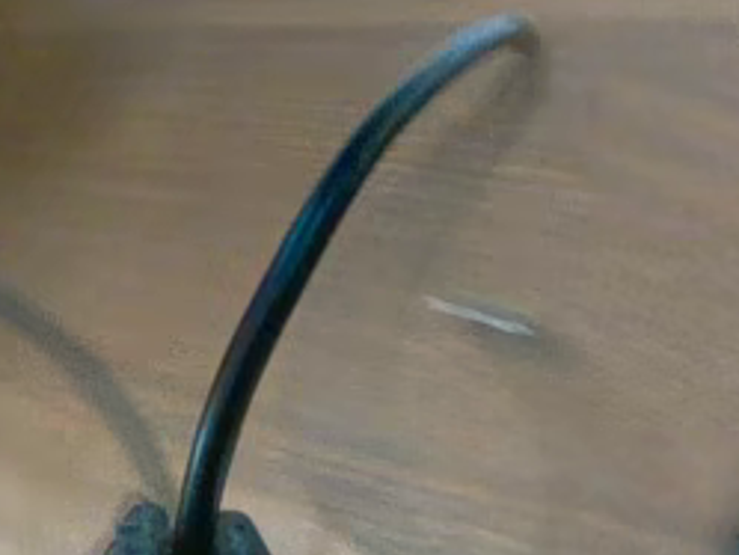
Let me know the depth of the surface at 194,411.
About 54.8 centimetres.
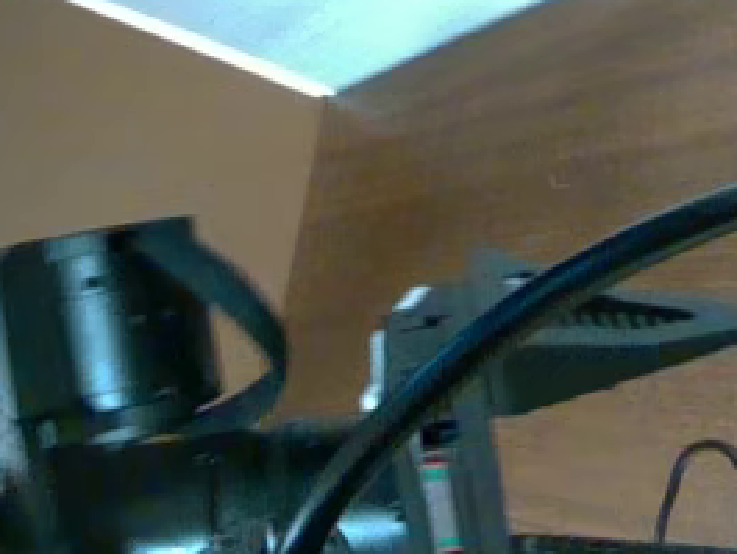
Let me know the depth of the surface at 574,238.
About 63.8 centimetres.
